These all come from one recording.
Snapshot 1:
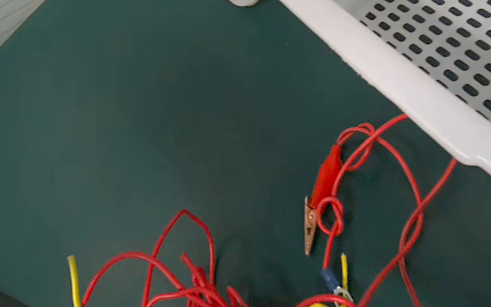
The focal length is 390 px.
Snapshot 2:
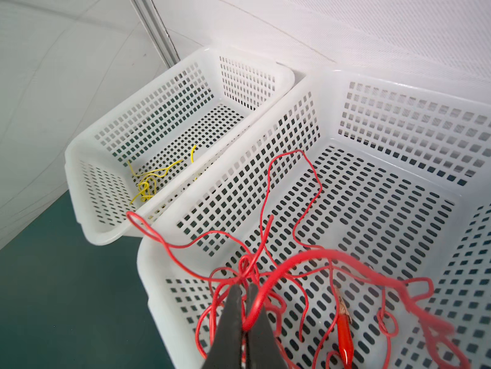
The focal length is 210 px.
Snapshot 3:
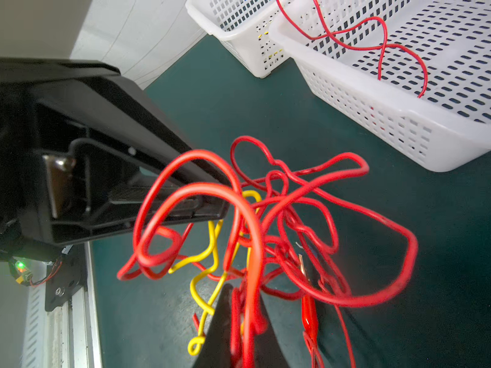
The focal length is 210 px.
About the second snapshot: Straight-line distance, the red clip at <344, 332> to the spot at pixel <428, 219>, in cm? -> 16.1 centimeters
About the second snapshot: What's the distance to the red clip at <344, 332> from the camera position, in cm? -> 21.3 centimeters
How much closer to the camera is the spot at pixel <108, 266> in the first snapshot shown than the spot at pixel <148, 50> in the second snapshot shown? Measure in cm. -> 18.2 centimeters
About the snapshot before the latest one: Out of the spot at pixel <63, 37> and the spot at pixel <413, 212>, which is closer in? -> the spot at pixel <413, 212>
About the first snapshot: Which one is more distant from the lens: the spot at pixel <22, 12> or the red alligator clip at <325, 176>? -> the spot at pixel <22, 12>
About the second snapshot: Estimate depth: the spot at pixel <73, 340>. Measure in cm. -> 29.1 centimeters
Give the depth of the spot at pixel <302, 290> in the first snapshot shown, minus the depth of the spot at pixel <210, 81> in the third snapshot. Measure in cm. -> -19.6 centimeters
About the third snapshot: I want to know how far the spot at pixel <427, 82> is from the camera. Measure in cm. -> 25.3 centimeters
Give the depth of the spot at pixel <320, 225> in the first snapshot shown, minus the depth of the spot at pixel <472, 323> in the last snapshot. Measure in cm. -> 9.0 centimeters
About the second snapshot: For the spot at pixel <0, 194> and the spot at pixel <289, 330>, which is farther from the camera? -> the spot at pixel <0, 194>
